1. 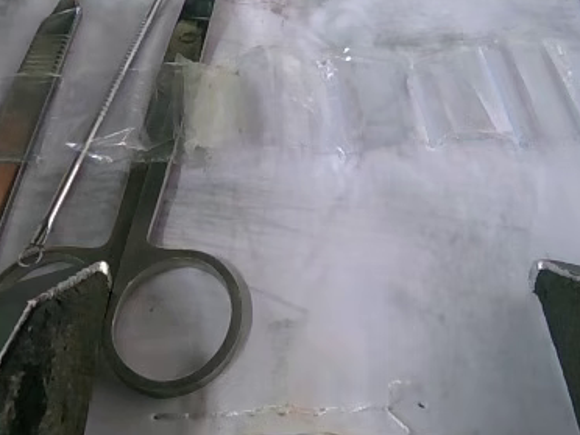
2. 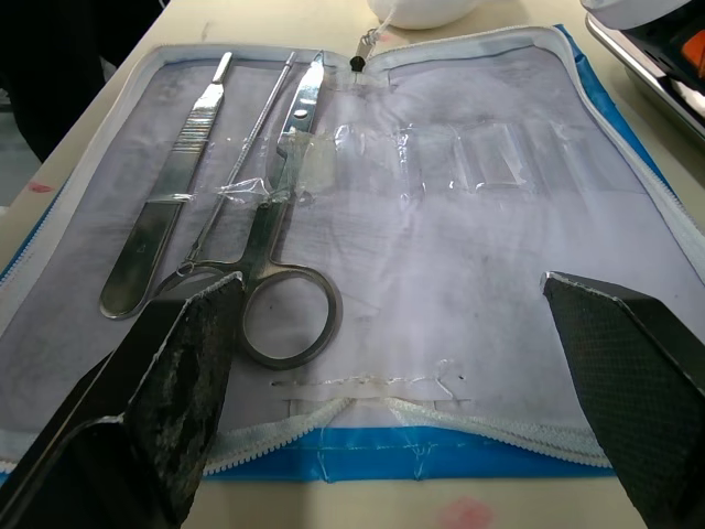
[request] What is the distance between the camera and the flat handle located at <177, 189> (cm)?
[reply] 12.5
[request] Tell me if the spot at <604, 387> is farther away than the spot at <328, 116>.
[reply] No.
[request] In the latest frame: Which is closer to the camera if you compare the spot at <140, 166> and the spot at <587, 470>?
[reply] spot at <587, 470>
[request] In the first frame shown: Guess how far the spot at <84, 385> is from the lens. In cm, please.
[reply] 8.3
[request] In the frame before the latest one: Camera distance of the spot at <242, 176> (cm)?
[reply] 11.6
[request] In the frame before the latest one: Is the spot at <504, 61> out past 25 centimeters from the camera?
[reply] No.
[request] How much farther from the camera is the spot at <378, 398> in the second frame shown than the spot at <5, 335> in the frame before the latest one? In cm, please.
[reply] 2.1
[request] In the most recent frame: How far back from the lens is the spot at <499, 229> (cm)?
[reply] 11.0
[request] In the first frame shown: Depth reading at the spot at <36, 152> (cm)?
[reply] 12.2
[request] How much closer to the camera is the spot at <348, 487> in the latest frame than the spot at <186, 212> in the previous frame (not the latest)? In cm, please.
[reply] 3.1
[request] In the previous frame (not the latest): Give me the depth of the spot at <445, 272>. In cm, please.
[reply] 10.2
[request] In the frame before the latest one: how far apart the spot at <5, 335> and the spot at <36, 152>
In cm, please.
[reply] 6.6
